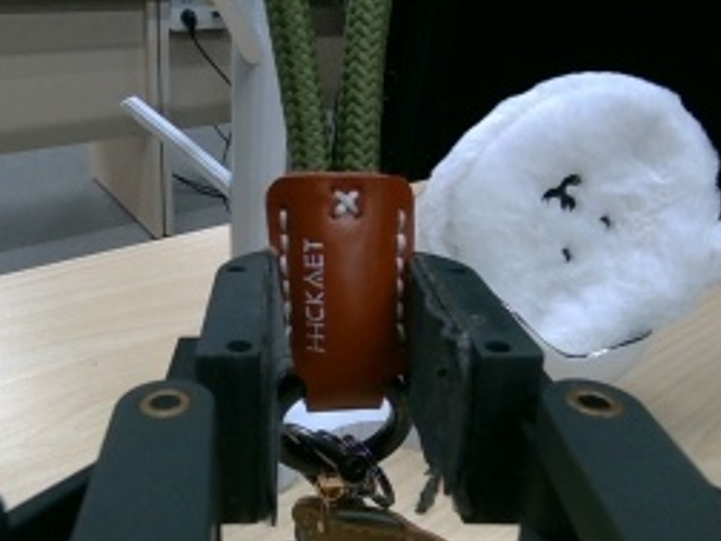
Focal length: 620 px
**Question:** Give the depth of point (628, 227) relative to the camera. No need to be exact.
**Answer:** The depth is 309 mm.

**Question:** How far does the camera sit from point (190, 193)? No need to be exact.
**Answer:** 2126 mm, roughly.

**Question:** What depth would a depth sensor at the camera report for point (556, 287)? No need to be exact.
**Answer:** 299 mm or so.

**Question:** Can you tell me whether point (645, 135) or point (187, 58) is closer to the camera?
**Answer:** Going with point (645, 135).

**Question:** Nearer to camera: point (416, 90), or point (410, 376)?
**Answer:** That would be point (410, 376).

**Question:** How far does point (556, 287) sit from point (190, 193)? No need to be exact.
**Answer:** I'd say 1973 mm.

